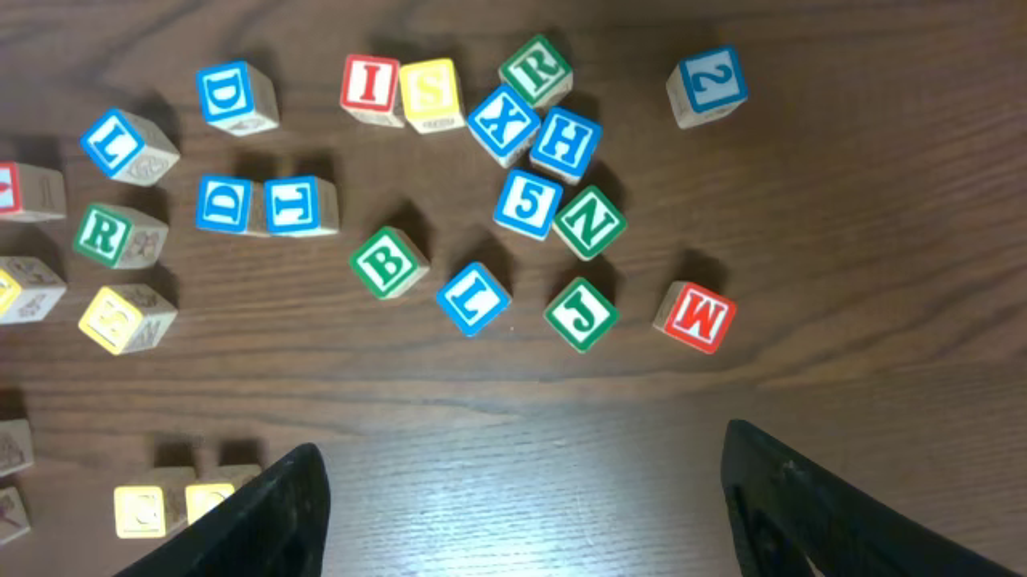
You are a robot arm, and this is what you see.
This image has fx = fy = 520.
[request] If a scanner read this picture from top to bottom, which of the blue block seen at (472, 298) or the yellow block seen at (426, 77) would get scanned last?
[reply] the blue block
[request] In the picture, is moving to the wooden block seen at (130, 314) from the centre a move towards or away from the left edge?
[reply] towards
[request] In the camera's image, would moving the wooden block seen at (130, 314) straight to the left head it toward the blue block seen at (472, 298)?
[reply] no
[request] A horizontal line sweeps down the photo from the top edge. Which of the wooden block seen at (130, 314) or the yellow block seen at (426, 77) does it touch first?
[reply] the yellow block
